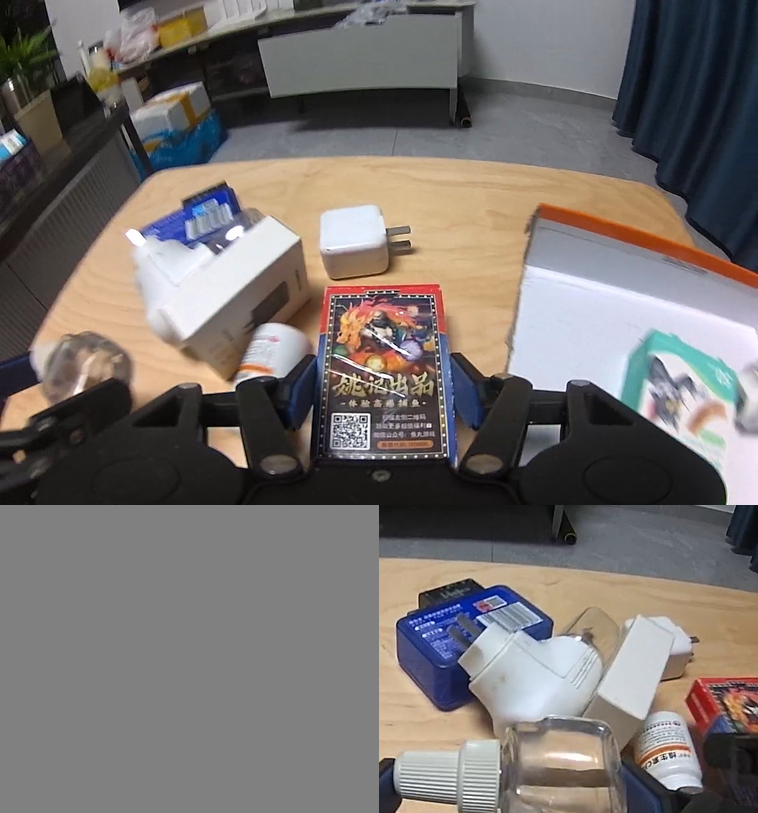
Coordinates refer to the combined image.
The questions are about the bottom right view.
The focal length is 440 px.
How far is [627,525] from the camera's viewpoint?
1.533 metres

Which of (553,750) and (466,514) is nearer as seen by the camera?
(553,750)

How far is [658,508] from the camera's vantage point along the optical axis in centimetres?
167.5

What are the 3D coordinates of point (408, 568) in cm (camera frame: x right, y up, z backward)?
(-13.8, 8.0, -36.0)

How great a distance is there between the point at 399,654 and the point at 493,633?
8.2 centimetres

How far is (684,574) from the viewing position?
1.322 meters

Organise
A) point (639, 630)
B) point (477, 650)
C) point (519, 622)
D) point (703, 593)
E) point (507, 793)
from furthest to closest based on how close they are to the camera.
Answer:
point (703, 593), point (519, 622), point (639, 630), point (477, 650), point (507, 793)

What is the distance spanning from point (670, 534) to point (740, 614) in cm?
123.7

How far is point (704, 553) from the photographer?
1.479 m

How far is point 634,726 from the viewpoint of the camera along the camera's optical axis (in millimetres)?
194

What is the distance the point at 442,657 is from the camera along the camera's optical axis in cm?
23.2

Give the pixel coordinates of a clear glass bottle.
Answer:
[557,795]

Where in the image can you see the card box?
[740, 701]

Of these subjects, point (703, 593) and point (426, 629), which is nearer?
point (426, 629)

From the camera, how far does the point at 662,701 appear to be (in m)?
0.285

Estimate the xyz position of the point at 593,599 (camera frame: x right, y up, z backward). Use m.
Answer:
(0.021, 0.050, -0.368)

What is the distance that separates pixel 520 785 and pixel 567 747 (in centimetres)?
2.0

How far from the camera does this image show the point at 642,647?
22.7 cm

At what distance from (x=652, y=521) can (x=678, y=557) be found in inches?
10.61

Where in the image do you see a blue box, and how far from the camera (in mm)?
[450, 642], 242 mm
